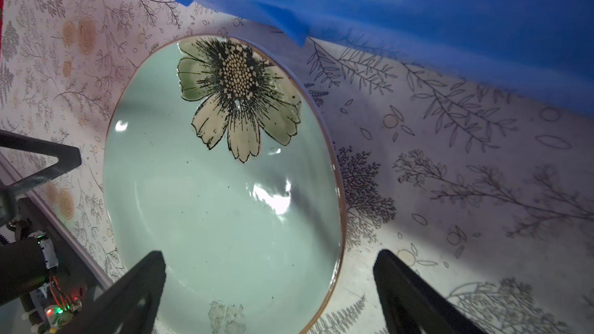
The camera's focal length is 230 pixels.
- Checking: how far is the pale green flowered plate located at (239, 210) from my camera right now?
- 0.156 m.
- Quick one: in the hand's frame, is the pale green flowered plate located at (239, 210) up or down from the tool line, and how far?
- Down 0.025 m.
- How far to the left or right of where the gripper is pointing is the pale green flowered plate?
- Left 0.020 m.
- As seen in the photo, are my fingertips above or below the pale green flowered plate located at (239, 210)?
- Below.
